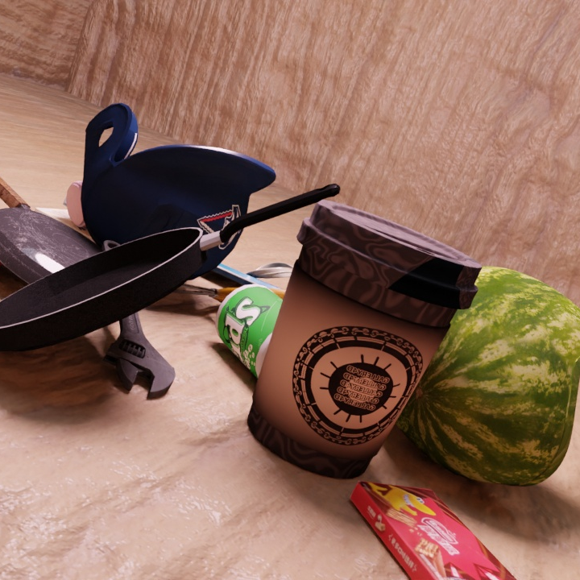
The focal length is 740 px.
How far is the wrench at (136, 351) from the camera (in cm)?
80.3
